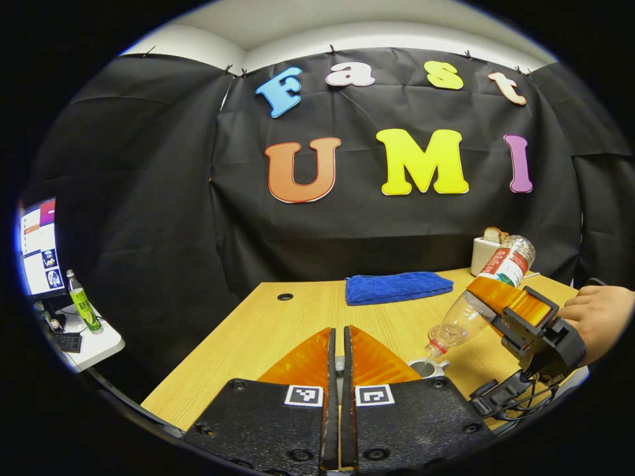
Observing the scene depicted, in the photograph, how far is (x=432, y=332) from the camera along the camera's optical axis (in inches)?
14.09

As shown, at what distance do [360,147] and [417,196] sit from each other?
297 mm

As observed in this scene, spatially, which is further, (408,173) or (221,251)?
(221,251)

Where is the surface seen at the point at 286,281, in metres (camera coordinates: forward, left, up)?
(0.831, 0.126, -0.197)

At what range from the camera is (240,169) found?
2.623ft

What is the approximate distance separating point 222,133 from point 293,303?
0.875 metres

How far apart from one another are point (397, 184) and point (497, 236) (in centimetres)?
40.7

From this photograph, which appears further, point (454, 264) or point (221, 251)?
point (221, 251)

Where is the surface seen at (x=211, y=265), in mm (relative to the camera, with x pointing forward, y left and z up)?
(802, 444, -126)

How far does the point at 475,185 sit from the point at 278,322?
829 millimetres

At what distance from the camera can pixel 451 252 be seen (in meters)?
0.669

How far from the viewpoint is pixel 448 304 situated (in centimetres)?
46.1

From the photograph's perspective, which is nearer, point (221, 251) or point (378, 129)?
point (378, 129)

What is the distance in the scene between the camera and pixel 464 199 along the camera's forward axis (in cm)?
62.0

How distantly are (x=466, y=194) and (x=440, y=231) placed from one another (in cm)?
19.2

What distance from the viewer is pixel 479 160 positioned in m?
0.575

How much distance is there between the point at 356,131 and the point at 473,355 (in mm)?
857

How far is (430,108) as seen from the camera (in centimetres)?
60.3

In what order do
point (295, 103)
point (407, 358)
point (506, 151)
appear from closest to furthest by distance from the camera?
point (407, 358) → point (506, 151) → point (295, 103)

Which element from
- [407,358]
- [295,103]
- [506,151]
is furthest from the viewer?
[295,103]

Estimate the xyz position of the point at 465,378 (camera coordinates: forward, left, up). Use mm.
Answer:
(198, -226, -256)

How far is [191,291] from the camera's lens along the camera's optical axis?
712 mm

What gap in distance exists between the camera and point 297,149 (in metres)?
0.769
